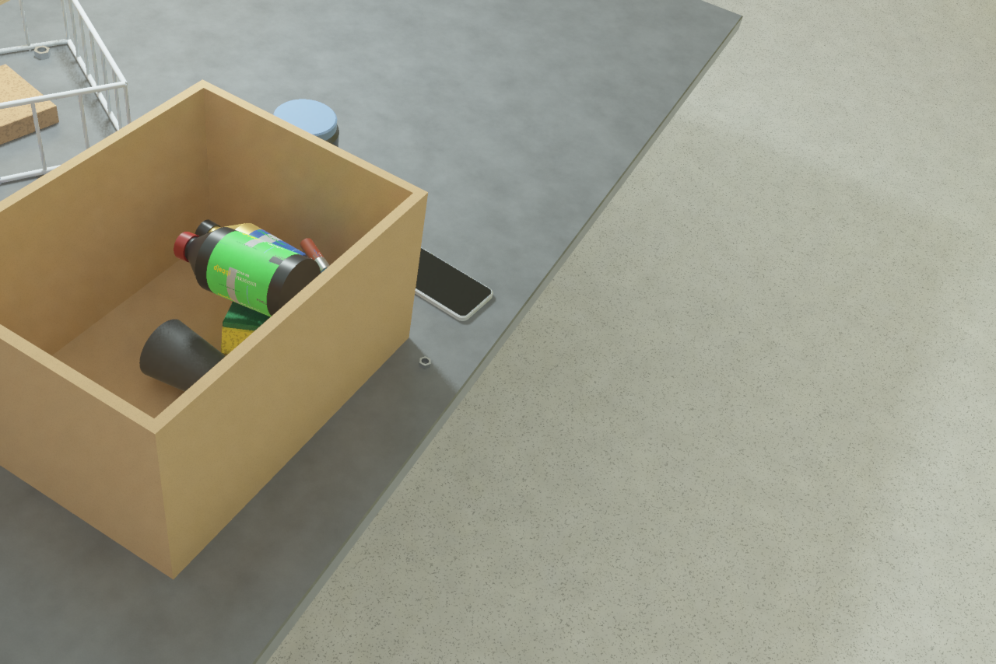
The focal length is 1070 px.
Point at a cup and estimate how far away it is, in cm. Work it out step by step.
Location: (177, 355)
Endpoints: (161, 380), (197, 333)
Size in pixels = √((197 - 161)² + (380 - 333)²) = 59 px
True size ≈ 6.1 cm
Depth = focal length · true size / size in pixels = 1070 · 6.1 / 59 = 110.6 cm
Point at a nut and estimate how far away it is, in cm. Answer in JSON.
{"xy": [42, 52], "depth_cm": 153.1}
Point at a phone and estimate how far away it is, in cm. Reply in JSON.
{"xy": [449, 288], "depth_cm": 132.2}
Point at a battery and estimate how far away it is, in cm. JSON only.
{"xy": [313, 253], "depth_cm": 112.8}
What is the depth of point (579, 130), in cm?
161.7
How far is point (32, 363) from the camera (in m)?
0.89
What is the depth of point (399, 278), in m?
1.15
